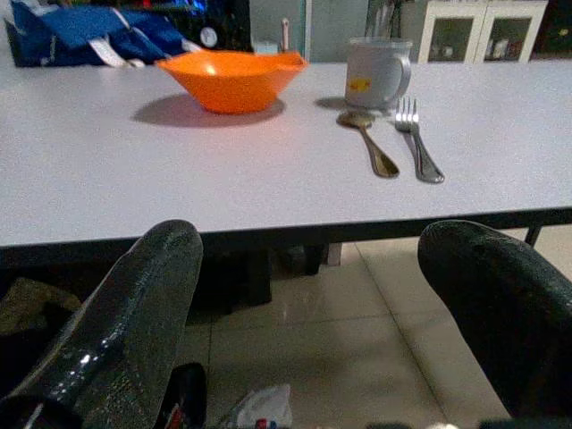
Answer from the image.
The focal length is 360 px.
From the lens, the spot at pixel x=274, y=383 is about 87 centimeters away.
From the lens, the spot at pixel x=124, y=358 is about 6 centimeters away.
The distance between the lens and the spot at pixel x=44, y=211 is 23 centimeters.
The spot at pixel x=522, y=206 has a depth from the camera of 24 centimeters.
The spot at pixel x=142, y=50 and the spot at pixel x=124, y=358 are 97 centimeters apart.
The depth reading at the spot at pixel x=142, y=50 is 87 centimeters.
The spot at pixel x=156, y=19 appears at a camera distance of 88 centimeters.
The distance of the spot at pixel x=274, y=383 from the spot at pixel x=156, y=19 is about 94 centimeters.
